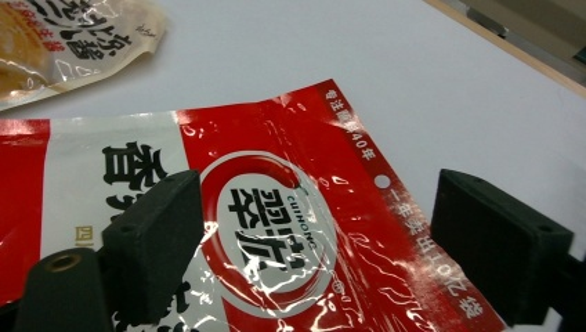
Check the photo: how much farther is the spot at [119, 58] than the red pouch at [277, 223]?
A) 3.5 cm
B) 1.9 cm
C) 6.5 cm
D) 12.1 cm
A

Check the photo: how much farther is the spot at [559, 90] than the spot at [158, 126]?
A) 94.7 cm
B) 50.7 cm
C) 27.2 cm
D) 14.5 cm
D

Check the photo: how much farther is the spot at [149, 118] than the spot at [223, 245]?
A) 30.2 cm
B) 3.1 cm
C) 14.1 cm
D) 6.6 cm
B

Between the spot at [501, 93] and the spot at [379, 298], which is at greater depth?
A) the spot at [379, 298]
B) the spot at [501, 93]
B

